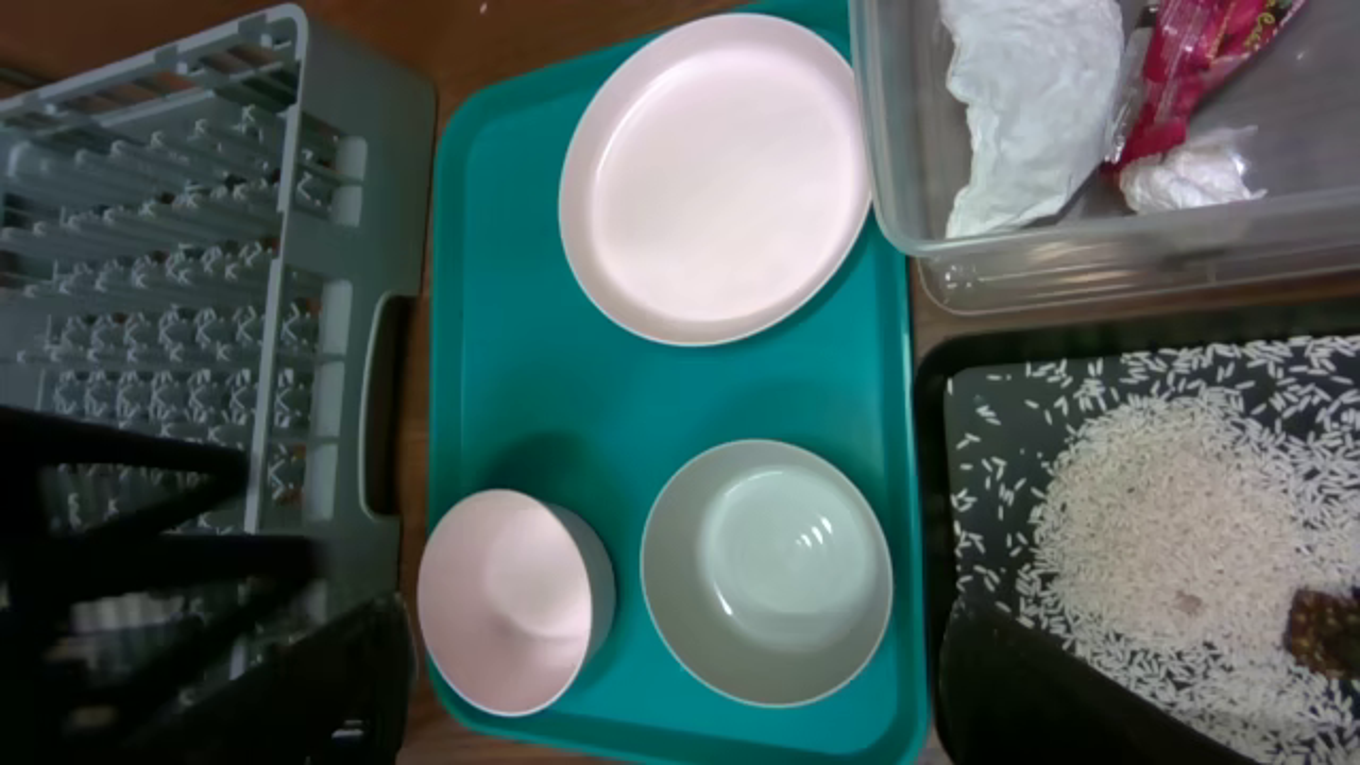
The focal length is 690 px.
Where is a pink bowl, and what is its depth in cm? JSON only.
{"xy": [517, 574], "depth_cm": 41.9}
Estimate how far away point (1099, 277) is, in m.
0.302
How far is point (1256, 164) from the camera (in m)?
0.284
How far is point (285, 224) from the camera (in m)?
0.405
